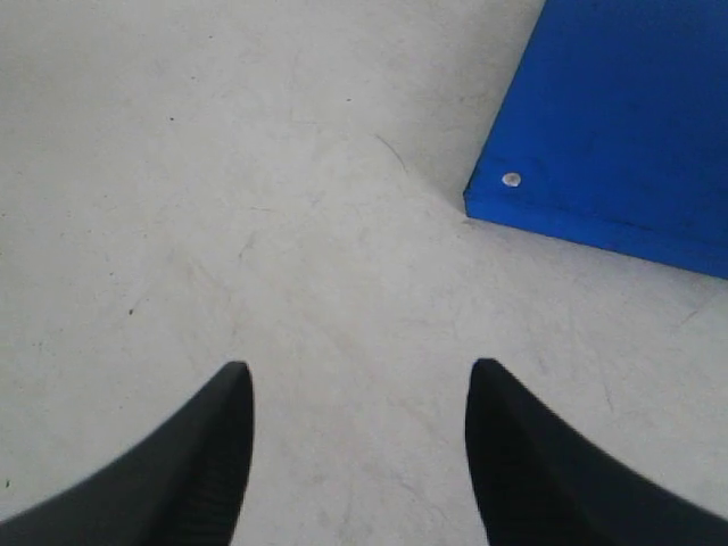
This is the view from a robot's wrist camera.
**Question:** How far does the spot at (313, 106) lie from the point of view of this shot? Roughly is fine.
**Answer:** 33 centimeters

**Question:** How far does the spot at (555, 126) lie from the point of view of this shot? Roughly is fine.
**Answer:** 26 centimeters

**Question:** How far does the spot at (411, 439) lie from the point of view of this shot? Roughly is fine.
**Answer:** 23 centimeters

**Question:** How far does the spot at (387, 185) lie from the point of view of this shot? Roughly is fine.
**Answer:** 29 centimeters

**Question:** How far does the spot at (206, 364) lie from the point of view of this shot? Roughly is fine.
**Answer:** 27 centimeters

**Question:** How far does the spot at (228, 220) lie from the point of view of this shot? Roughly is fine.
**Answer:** 31 centimeters

